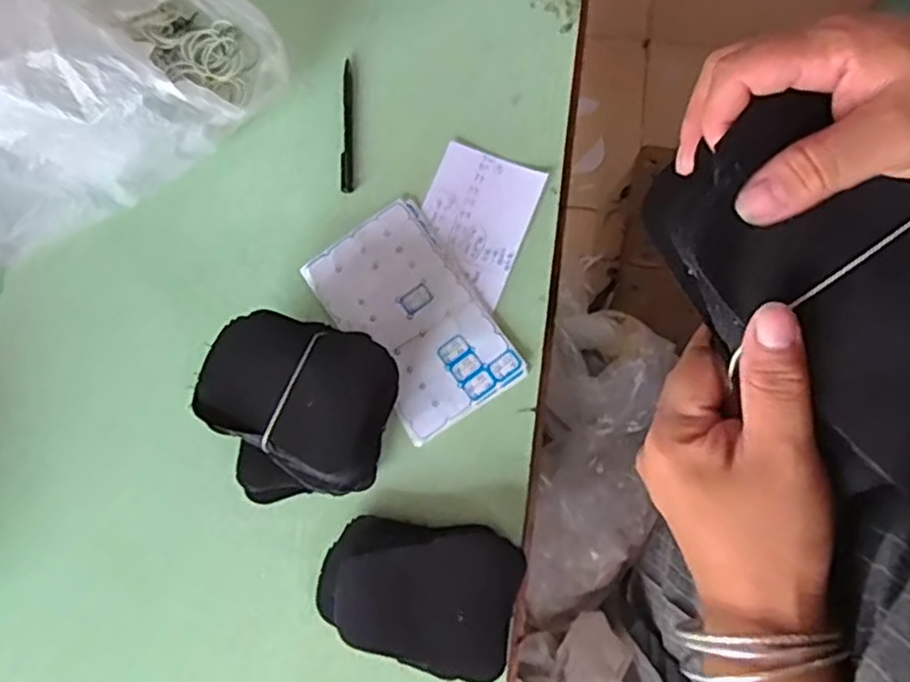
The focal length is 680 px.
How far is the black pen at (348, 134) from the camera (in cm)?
68.8
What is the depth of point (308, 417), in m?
0.527
